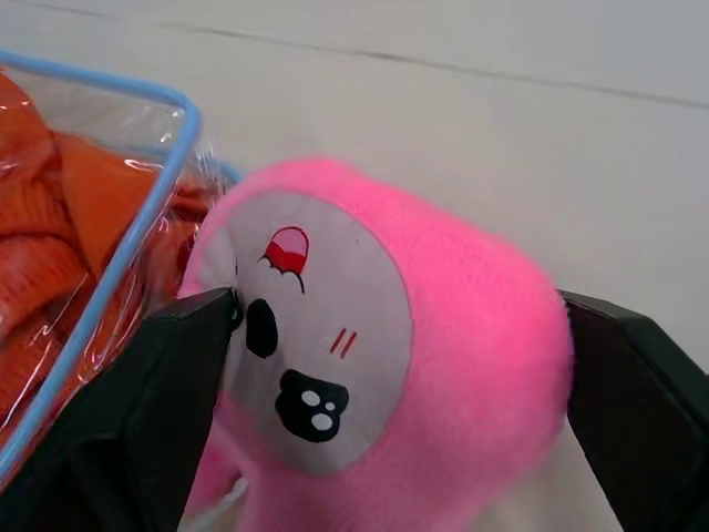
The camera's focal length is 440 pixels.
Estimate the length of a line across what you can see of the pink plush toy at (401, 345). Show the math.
Real span ≈ 7.0 cm
Edge pixels: (229, 345), (571, 345)
Span in pixels = 571 − 229 = 342 px
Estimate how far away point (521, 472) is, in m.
0.077
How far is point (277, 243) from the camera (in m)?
0.095
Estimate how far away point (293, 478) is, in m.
0.088
